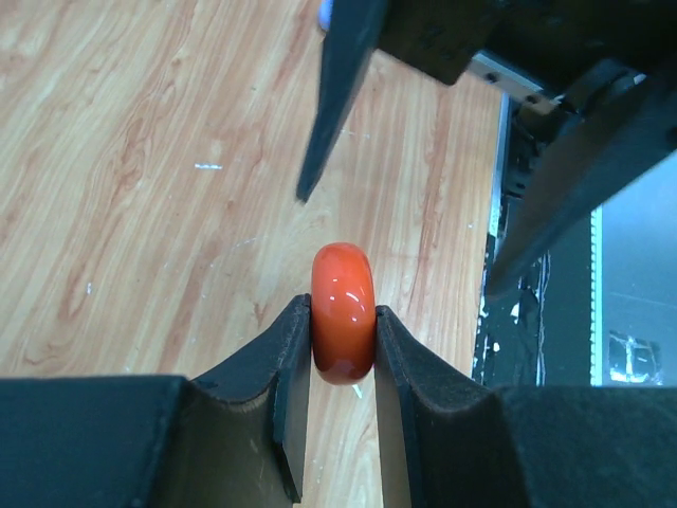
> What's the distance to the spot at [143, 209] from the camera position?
Around 38.8 cm
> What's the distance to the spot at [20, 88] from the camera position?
Around 41.0 cm
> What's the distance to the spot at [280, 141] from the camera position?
Around 43.3 cm
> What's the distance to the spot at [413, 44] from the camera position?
Around 16.8 cm
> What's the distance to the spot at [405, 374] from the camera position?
Around 8.2 cm
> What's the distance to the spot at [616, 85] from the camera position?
Around 14.4 cm
